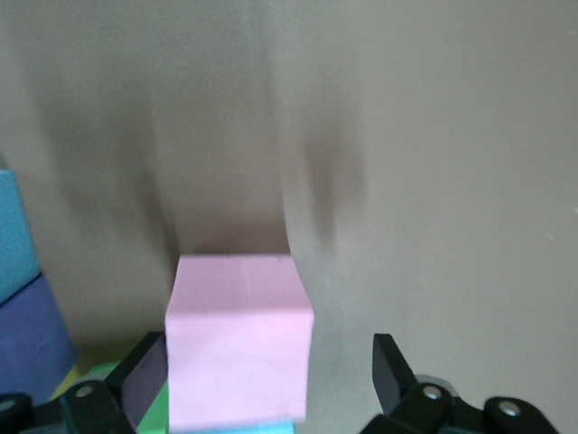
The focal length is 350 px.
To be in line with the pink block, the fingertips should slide 1.1 cm left.
